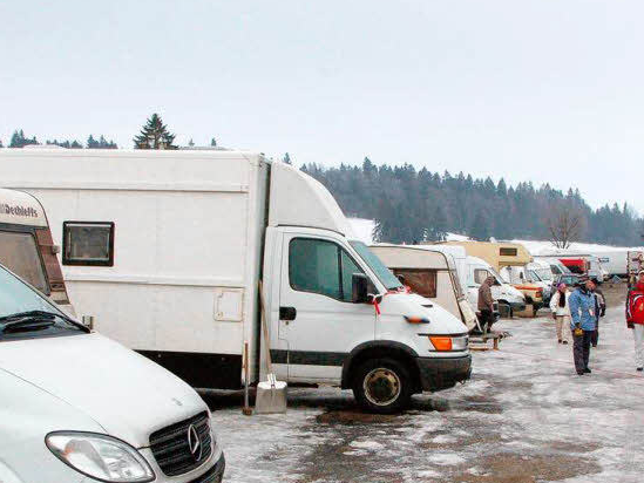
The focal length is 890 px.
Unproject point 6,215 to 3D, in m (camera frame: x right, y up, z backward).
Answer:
(-2.99, 0.24, -8.84)

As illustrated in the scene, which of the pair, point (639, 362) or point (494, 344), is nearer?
point (639, 362)

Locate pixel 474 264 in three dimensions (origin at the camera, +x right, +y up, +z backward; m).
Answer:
(4.76, -0.71, -27.58)

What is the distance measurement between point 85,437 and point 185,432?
64cm

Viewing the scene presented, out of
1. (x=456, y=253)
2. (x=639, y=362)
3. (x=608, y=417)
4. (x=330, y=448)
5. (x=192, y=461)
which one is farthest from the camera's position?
(x=456, y=253)

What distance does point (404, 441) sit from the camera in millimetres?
8961

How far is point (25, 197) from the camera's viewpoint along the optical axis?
925 cm

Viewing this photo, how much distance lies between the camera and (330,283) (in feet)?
35.4

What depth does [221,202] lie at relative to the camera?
421 inches

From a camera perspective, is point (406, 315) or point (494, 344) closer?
point (406, 315)

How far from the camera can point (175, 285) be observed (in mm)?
10723

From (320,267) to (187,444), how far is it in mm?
6497

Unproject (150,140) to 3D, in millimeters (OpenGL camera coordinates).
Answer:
(-14477, 8533, -78487)

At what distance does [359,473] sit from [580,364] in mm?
8836

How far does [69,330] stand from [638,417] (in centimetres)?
778

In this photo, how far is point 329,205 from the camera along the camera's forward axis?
11.1m

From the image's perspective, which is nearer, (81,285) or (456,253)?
(81,285)

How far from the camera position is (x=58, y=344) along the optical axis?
15.1 feet

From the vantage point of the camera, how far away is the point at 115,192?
35.9 feet

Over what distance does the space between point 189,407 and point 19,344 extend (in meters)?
0.87

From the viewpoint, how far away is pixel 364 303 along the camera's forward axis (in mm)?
10674

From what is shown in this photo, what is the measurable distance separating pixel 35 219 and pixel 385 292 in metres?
3.99

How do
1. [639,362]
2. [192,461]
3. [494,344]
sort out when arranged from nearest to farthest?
[192,461]
[639,362]
[494,344]
